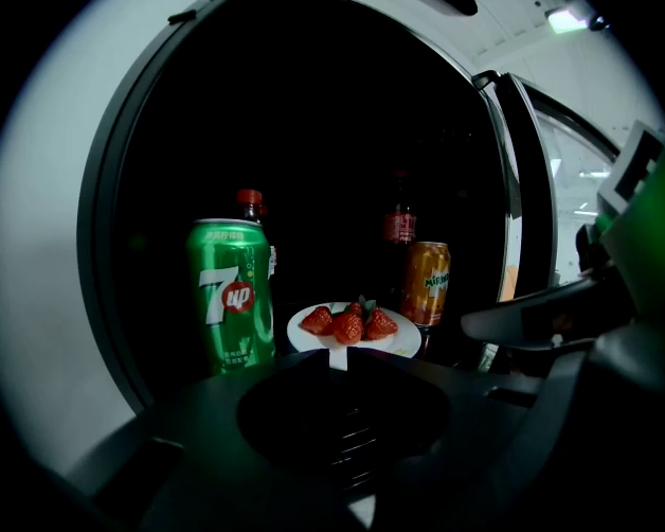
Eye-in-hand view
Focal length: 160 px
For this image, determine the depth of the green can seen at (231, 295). 8.1 cm
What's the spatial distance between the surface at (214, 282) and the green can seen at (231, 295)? 1.2 cm
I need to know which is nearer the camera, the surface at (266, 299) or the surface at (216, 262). The surface at (216, 262)
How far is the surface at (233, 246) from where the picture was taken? 8.2 cm
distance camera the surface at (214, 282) 7.6 cm
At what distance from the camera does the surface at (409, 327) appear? 16.4 cm
